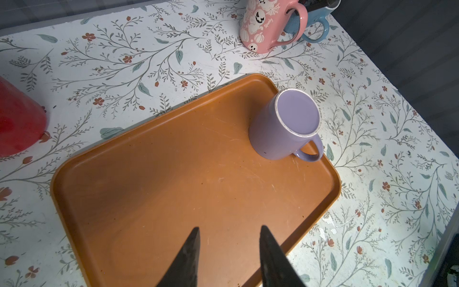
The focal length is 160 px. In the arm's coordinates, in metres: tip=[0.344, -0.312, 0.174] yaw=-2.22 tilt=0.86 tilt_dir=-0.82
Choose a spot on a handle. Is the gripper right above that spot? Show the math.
Handle: pixel (308, 157)
Spot straight below the gripper: (207, 222)
Error right in the picture ≈ 0.167 m
Error up in the picture ≈ 0.092 m
Picture right, in the arm's axes = (cos(yaw), sin(yaw)) = (cos(-2.22), sin(-2.22)) = (-0.605, -0.797)
Picture up, in the arm's axes = (-sin(yaw), cos(yaw)) = (0.797, -0.605)
Move = error right · picture right + error up · picture up = 0.167 · (-0.605, -0.797) + 0.092 · (0.797, -0.605) = (-0.028, -0.189) m
Goal = tip + move = (0.344, -0.312) + (-0.028, -0.189) = (0.316, -0.501) m
Distance to move = √((-0.028)² + (-0.189)²) = 0.191 m
Lined up (within 0.02 m)? 0.191 ≥ 0.02, so no
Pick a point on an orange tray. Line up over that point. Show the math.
Orange tray: pixel (180, 174)
Spot straight below the gripper: (207, 222)
Error right in the picture ≈ -0.044 m
Error up in the picture ≈ 0.062 m
Picture right, in the arm's axes = (cos(yaw), sin(yaw)) = (cos(-2.22), sin(-2.22)) = (-0.605, -0.797)
Picture up, in the arm's axes = (-sin(yaw), cos(yaw)) = (0.797, -0.605)
Move = error right · picture right + error up · picture up = -0.044 · (-0.605, -0.797) + 0.062 · (0.797, -0.605) = (0.076, -0.002) m
Goal = tip + move = (0.344, -0.312) + (0.076, -0.002) = (0.420, -0.314) m
Distance to move = √(0.076² + (-0.002)²) = 0.076 m
Already lined up (within 0.02 m)? 0.076 ≥ 0.02, so no
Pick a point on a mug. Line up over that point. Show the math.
Mug: pixel (265, 19)
Spot straight below the gripper: (207, 222)
Error right in the picture ≈ 0.085 m
Error up in the picture ≈ 0.316 m
Picture right, in the arm's axes = (cos(yaw), sin(yaw)) = (cos(-2.22), sin(-2.22)) = (-0.605, -0.797)
Picture up, in the arm's axes = (-sin(yaw), cos(yaw)) = (0.797, -0.605)
Move = error right · picture right + error up · picture up = 0.085 · (-0.605, -0.797) + 0.316 · (0.797, -0.605) = (0.200, -0.259) m
Goal = tip + move = (0.344, -0.312) + (0.200, -0.259) = (0.544, -0.571) m
Distance to move = √(0.200² + (-0.259)²) = 0.327 m
Already lined up (within 0.02 m)? 0.327 ≥ 0.02, so no
